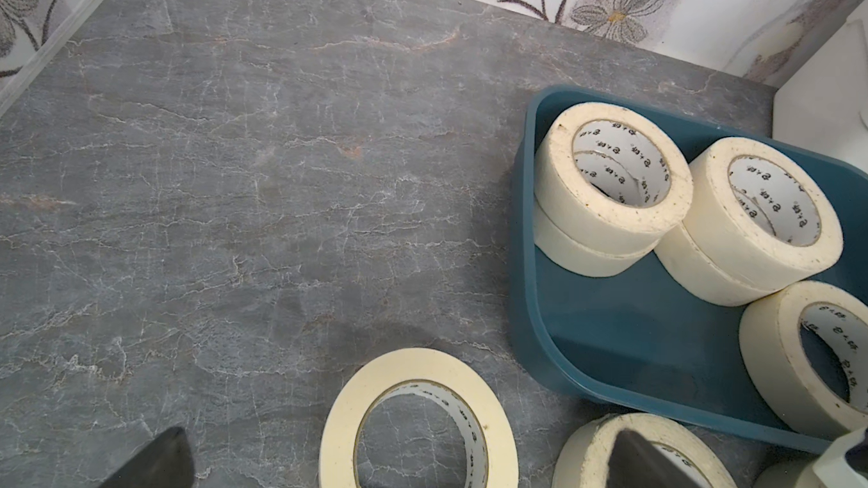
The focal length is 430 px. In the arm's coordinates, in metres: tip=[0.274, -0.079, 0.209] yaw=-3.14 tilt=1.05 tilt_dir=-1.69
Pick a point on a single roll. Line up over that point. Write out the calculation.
Single roll: at (768, 354)
Spot straight below the gripper: (332, 481)
Gap right in the image ≈ 0.331 m
Gap up in the image ≈ 0.079 m
Image right, in the arm's axes = (cos(yaw), sin(yaw)) = (cos(-3.14), sin(-3.14)) = (-1.000, -0.002)
Image up, in the arm's axes = (-sin(yaw), cos(yaw)) = (0.002, -1.000)
Move = gap right × image right + gap up × image up = 0.331 × (-1.000, -0.002) + 0.079 × (0.002, -1.000) = (-0.331, -0.080) m
Goal = tip + move = (0.274, -0.079) + (-0.331, -0.080) = (-0.057, -0.159) m
Distance to move = √((-0.331)² + (-0.080)²) = 0.341 m
Lined up to begin with (within 0.02 m)? 0.341 ≥ 0.02, so no
